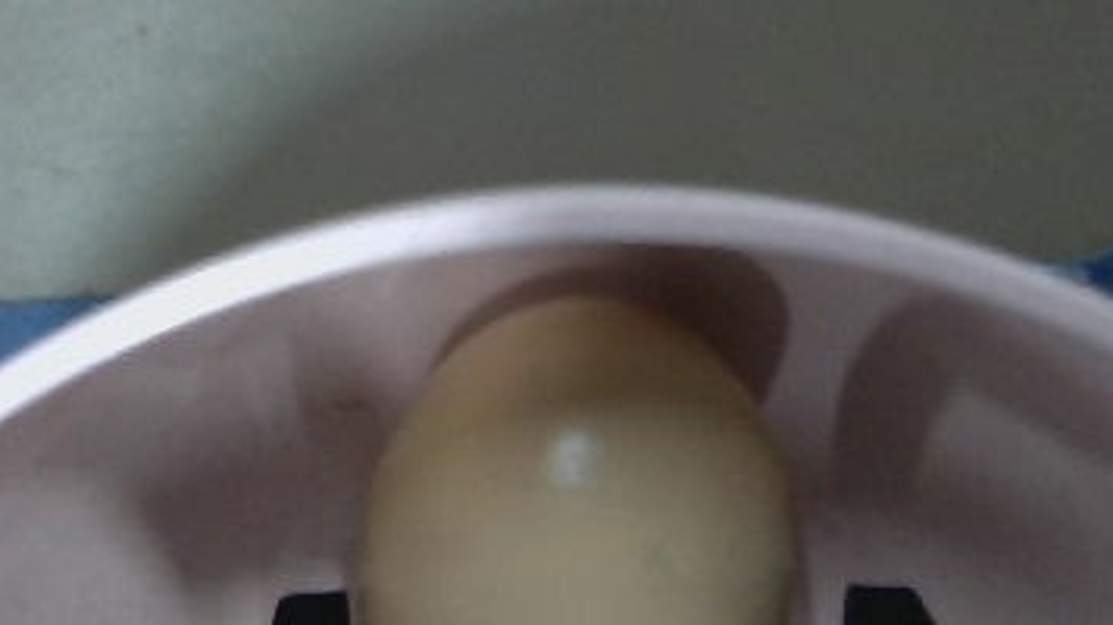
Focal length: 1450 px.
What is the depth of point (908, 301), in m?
0.167
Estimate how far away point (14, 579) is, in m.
0.169
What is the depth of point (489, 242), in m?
0.161
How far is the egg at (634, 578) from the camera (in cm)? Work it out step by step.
Actual span ≈ 4.4 cm
Edge pixels: (363, 529), (788, 606)
Span in pixels = √((788 - 363)² + (606 - 529)²) = 432 px
Distance from the camera = focal length × actual span / span in pixels = 1450 × 4.4 / 432 = 14.8 cm
